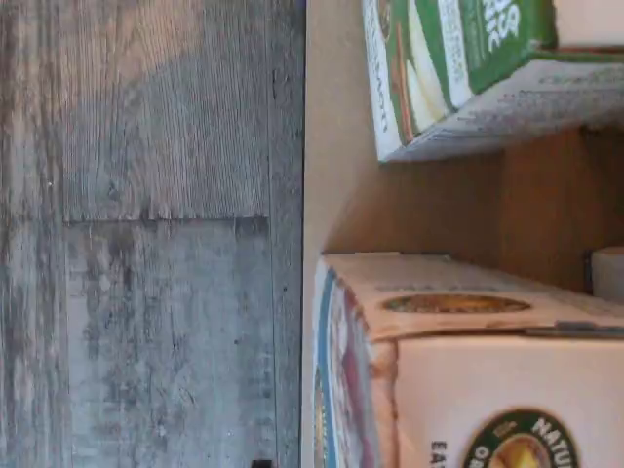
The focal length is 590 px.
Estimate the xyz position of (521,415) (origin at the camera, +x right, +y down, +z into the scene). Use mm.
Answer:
(34, 29, 101)

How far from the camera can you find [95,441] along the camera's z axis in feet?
1.262

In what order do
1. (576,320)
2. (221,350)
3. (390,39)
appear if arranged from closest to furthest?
(576,320) < (390,39) < (221,350)

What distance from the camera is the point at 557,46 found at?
0.313 feet

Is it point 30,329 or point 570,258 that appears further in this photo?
point 30,329

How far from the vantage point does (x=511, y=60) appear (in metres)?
0.104

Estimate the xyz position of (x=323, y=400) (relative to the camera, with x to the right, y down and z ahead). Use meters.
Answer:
(0.001, 0.056, 0.210)

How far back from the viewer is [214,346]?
38.1 cm

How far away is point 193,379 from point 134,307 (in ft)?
0.198

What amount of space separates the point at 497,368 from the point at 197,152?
0.308 meters

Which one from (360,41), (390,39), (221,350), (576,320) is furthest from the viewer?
(221,350)

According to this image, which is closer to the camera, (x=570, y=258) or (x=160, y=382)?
(x=570, y=258)

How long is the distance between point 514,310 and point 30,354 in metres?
0.354

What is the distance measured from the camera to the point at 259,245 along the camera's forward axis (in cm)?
37.8

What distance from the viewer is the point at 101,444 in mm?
385

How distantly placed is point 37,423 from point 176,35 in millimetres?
266

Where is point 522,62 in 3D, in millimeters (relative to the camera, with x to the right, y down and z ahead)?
(35, -31, 101)

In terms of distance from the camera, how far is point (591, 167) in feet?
0.971

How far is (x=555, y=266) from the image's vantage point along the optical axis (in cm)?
29.7

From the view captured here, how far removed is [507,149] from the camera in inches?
11.59

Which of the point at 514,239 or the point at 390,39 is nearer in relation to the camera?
the point at 390,39

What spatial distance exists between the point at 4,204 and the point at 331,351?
0.969ft
